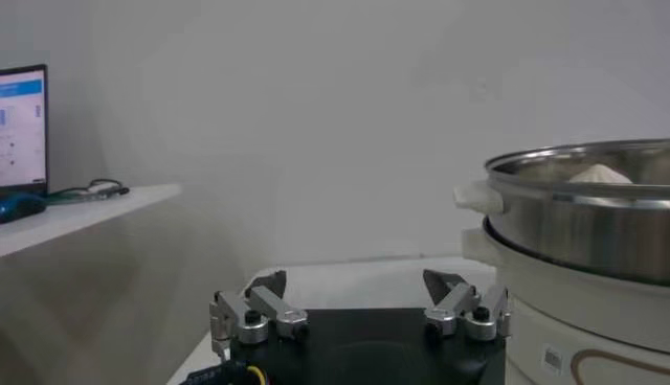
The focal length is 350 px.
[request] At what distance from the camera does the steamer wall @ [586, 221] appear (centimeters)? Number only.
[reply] 26.4
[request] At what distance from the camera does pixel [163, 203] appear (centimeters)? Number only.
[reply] 76.4
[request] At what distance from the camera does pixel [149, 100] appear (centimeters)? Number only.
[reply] 72.1
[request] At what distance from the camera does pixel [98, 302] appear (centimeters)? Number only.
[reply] 84.0
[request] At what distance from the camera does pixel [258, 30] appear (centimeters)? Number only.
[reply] 66.1
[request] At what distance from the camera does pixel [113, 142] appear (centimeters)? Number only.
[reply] 75.2
